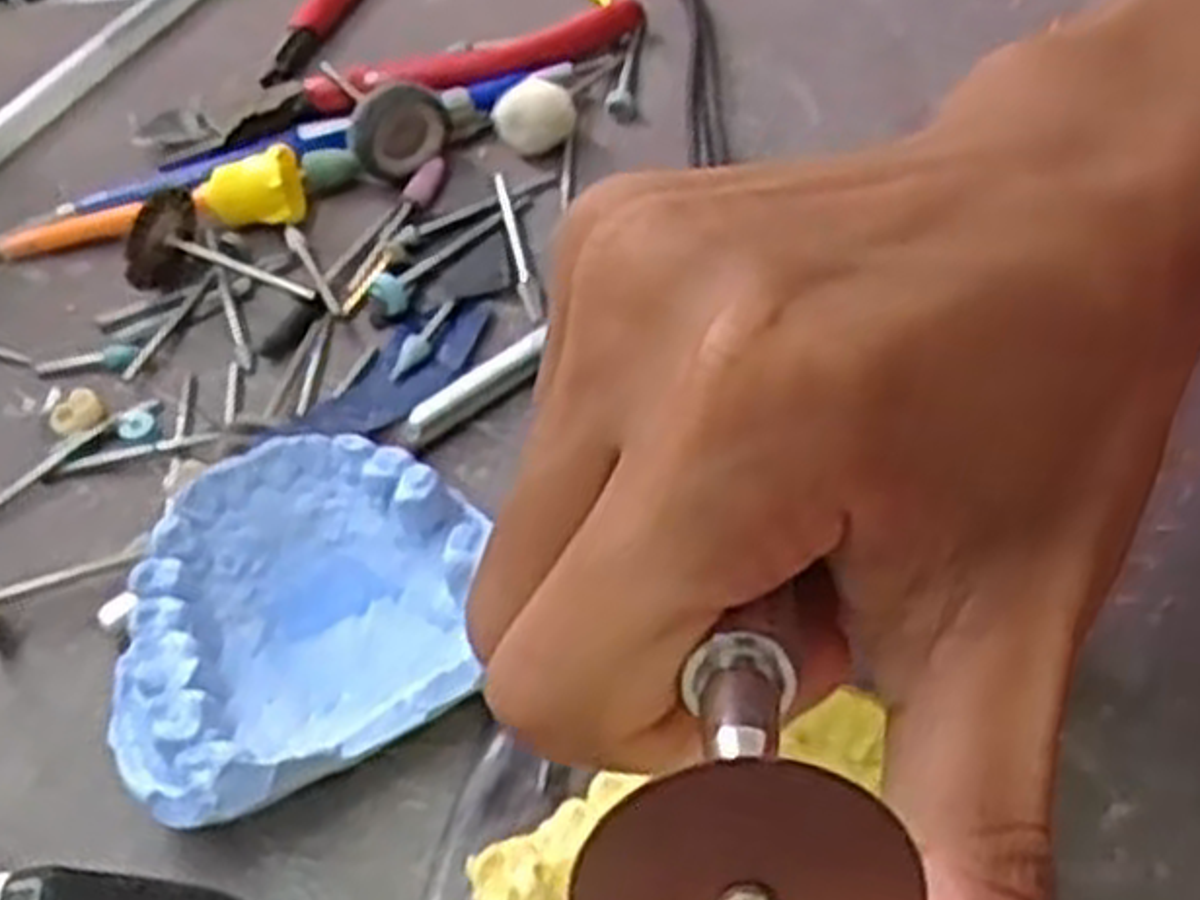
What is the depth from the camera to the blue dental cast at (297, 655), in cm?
25.9
